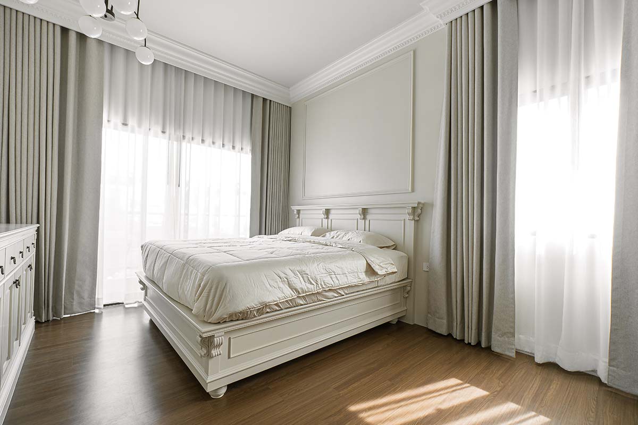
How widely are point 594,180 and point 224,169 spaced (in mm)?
3969

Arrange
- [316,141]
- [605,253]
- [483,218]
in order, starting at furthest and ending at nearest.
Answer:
[316,141]
[483,218]
[605,253]

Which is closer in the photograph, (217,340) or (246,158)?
(217,340)

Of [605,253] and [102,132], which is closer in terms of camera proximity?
[605,253]

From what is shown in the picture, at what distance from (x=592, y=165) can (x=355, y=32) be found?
101 inches

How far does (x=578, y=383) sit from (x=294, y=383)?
184 centimetres

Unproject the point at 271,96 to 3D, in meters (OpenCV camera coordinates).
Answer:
(-0.75, -1.83, 4.70)

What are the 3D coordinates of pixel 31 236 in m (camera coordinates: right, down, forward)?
(-2.25, 0.18, 2.33)

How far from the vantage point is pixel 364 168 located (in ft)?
12.0

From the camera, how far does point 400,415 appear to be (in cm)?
160

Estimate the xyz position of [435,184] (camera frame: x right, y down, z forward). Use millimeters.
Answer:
(1117, -267, 2857)

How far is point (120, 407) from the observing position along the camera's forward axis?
158cm

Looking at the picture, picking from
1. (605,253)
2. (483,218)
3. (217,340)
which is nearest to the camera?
(217,340)

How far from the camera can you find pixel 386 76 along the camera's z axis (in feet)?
11.3

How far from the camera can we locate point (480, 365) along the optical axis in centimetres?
217

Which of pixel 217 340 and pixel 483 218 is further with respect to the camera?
pixel 483 218

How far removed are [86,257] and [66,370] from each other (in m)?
1.52

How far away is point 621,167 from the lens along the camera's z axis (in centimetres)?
186

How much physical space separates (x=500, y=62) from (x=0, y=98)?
14.2 feet

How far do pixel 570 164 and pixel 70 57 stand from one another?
455 centimetres

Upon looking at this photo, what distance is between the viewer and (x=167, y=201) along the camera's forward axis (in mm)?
3771

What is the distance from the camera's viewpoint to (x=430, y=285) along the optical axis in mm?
2814

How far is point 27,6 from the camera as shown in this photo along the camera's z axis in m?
2.75
